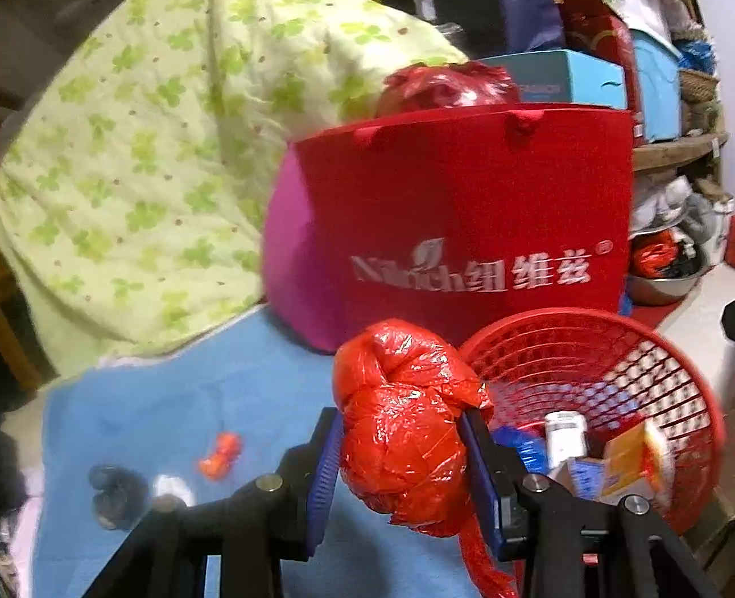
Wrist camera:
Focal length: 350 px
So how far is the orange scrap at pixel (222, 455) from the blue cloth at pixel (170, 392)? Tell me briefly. Approximately 288 mm.
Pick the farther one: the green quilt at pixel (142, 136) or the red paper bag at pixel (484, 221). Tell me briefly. The green quilt is further.
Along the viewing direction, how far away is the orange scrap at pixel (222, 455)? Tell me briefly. I'd estimate 388 mm.
